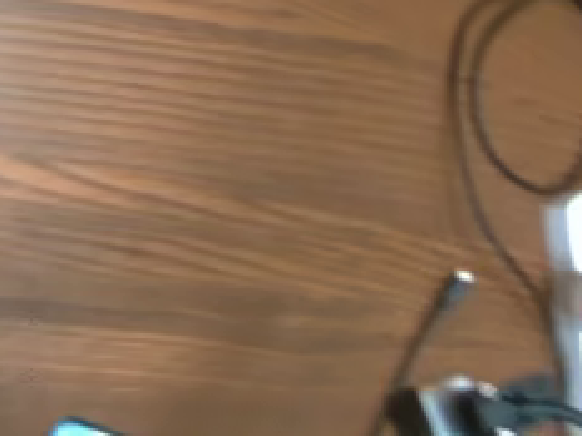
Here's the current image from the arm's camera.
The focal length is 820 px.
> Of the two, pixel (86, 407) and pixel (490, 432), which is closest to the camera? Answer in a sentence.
Looking at pixel (86, 407) and pixel (490, 432), the camera sits closer to pixel (490, 432).
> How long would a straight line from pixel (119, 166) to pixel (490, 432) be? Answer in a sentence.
Going straight from pixel (119, 166) to pixel (490, 432) covers 223 mm.
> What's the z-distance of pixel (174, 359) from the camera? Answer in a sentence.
The scene depth at pixel (174, 359) is 466 mm.
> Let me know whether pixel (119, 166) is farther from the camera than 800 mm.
No
